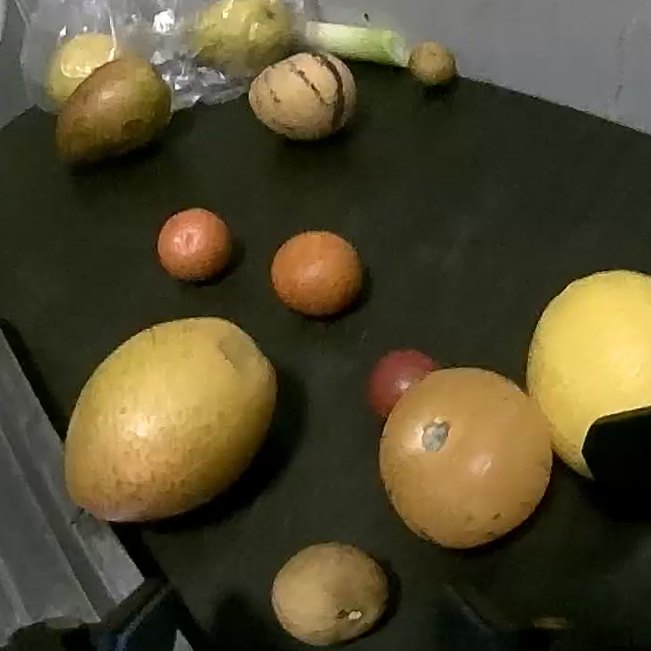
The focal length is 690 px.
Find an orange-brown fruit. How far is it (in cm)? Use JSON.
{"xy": [465, 455], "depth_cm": 16.8}
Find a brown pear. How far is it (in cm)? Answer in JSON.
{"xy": [111, 109], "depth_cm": 32.2}
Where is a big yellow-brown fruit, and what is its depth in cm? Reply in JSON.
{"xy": [169, 420], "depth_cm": 18.3}
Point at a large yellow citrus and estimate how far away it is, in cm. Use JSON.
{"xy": [622, 364], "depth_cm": 15.9}
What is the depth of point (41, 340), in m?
0.284
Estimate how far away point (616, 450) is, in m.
0.138
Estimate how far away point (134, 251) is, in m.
0.305
